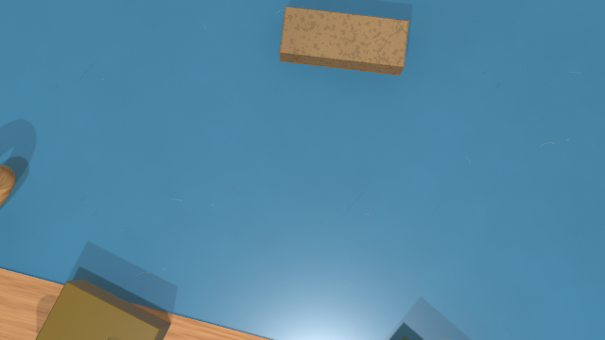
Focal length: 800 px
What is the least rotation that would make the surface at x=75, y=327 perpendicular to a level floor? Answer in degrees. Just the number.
90

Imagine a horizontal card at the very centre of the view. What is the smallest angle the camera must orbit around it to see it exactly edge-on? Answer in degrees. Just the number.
83

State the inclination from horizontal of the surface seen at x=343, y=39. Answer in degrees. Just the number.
0

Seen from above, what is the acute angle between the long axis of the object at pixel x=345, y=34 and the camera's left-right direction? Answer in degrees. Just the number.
7

